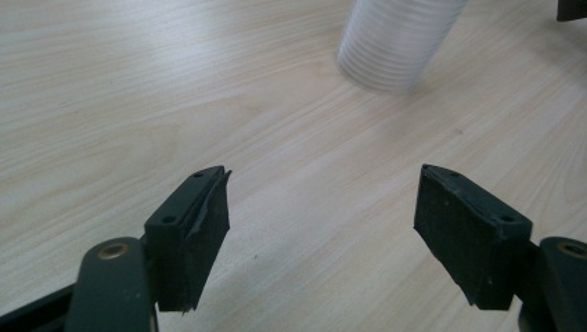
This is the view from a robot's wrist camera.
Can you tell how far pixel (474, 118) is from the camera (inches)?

9.3 in

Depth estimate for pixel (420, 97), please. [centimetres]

23.8 cm

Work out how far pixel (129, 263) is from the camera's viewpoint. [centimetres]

6.1 cm

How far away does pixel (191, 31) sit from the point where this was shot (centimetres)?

23.5 cm

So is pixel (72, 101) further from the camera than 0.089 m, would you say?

yes

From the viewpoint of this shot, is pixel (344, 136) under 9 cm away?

no

